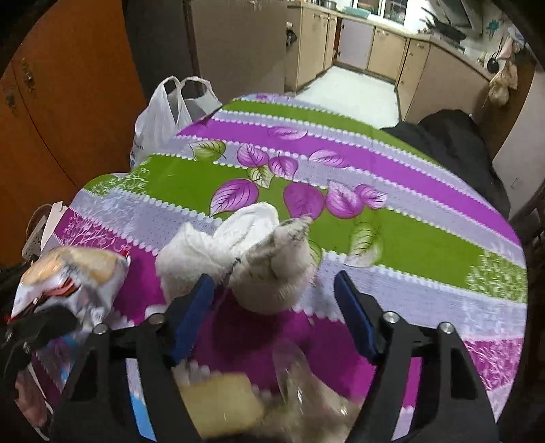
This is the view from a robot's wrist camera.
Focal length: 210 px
distance between the surface at (283,299) and the surface at (346,96) (millimetres): 1877
distance between the surface at (208,244) and the surface at (115,215) (millimetres): 133
distance between the surface at (291,61) and the surface at (226,73) (millimetres): 829
the surface at (346,96) camera distance (millimetres): 1466
deeper object, the surface at (226,73) vs the surface at (291,61): surface at (291,61)
the surface at (291,193) depth (from camera) (millimetres): 177
